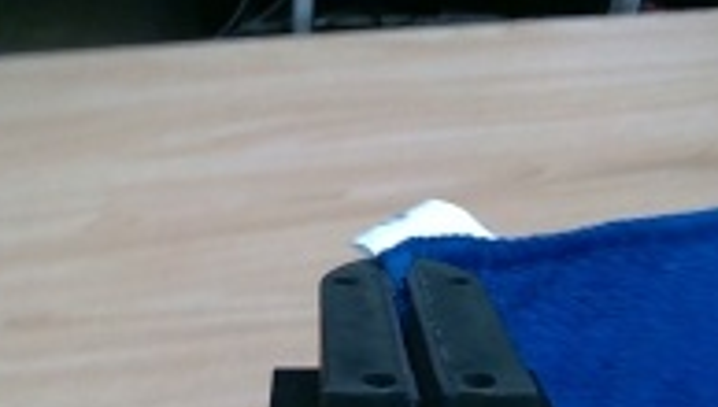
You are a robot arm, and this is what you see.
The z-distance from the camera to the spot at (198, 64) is 18.4 inches.
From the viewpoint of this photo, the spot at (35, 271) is 12.0 inches away.
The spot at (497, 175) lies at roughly 15.1 inches from the camera.
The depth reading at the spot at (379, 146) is 15.8 inches.
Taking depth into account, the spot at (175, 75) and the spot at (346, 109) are 4.0 inches apart.
